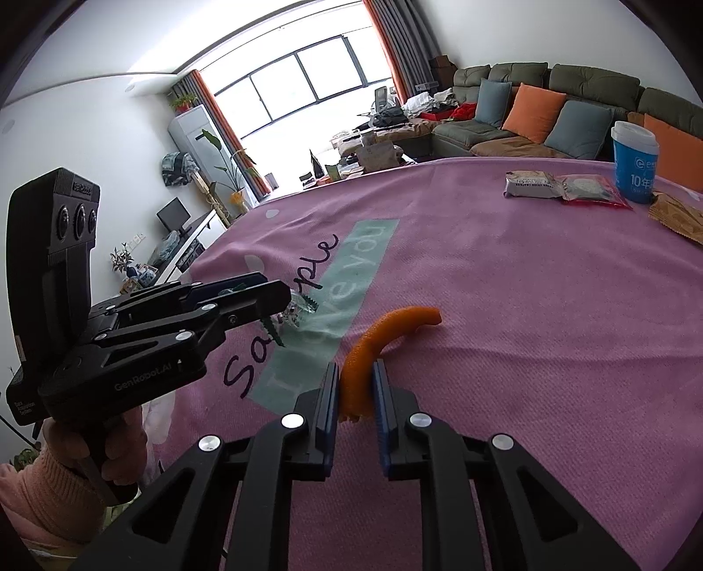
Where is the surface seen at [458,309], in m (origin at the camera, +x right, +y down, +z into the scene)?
(0.062, 0.003, 0.151)

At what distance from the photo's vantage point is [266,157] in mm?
4060

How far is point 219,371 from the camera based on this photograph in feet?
0.61

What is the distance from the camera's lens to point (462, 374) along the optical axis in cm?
12.3

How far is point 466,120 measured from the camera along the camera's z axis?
1.72 metres

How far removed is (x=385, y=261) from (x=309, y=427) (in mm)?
153

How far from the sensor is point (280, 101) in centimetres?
366.5

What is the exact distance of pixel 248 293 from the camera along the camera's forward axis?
0.14 m

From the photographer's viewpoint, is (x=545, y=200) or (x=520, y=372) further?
(x=545, y=200)

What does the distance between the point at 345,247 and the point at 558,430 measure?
8.47 inches

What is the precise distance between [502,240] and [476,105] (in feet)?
7.35

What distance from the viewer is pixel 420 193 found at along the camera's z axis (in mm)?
269

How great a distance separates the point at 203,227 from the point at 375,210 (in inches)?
104.70

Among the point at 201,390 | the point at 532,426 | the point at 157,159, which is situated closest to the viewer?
the point at 532,426

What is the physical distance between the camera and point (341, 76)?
3.46 m

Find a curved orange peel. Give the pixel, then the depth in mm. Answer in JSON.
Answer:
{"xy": [373, 347], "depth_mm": 127}

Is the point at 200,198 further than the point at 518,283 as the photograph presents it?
Yes

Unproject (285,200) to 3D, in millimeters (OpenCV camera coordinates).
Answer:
(-112, -170, 411)
